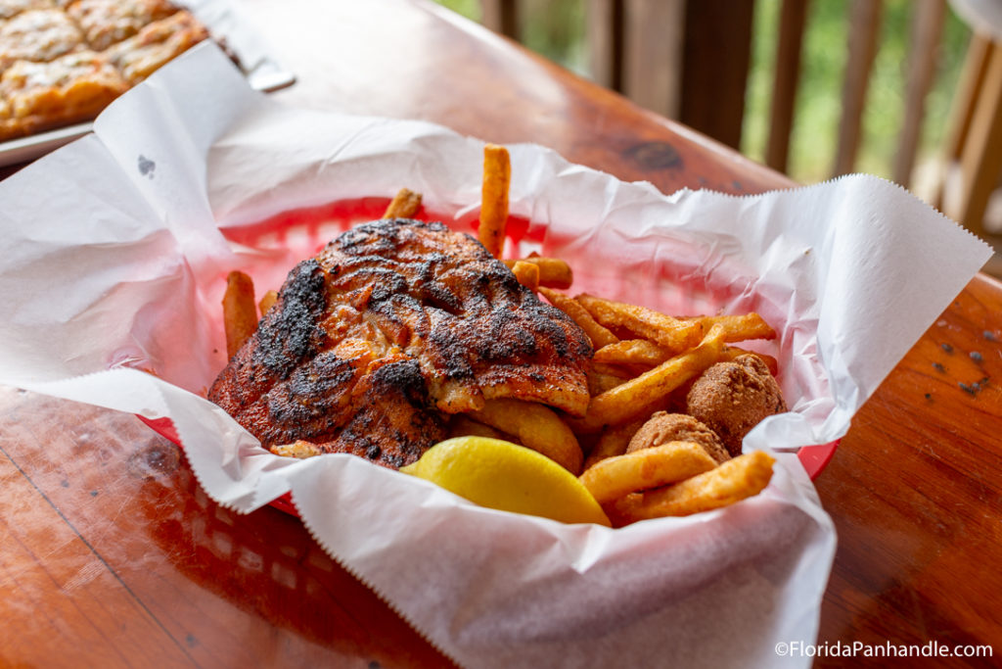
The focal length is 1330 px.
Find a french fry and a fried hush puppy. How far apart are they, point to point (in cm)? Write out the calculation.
French fry: pixel (700, 491), depth ≈ 41.2 cm
Fried hush puppy: pixel (677, 432), depth ≈ 44.9 cm
Offset in the image plane ≈ 1.5 cm
Depth offset = 44.9 - 41.2 = 3.7 cm
Total distance = sqrt(offset in the image plane^2 + depth offset^2) = sqrt(1.5^2 + 3.7^2) = 4.0 cm
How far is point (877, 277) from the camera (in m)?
0.46
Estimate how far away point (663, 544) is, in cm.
40.6
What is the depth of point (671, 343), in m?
0.48
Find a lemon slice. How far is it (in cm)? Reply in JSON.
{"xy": [508, 478], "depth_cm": 42.1}
